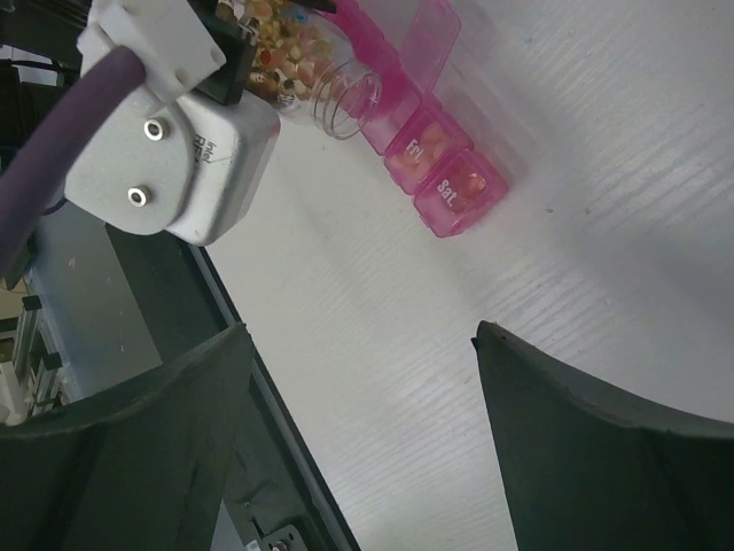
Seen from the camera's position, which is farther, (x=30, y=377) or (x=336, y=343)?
(x=30, y=377)

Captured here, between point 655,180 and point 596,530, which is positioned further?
point 655,180

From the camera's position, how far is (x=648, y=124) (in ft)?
0.583

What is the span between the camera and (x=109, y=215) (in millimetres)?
119

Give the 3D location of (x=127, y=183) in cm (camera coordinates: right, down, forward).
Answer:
(-6.1, -2.5, 11.3)

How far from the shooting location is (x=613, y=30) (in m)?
0.181

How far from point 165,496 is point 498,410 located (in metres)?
0.086

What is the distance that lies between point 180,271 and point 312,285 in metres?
0.191

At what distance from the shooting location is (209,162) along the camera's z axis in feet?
0.360

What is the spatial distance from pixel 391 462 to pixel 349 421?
42 mm

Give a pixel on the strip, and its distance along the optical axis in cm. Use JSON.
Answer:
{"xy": [447, 184], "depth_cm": 21.5}

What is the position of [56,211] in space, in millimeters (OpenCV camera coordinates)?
(-483, -108, 687)

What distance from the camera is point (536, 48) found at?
0.201 metres

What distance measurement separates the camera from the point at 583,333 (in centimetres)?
20.6

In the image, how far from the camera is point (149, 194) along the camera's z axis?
0.114 m

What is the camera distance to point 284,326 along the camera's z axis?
35.2 centimetres

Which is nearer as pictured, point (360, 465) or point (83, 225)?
point (360, 465)

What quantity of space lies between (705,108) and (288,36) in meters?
0.174
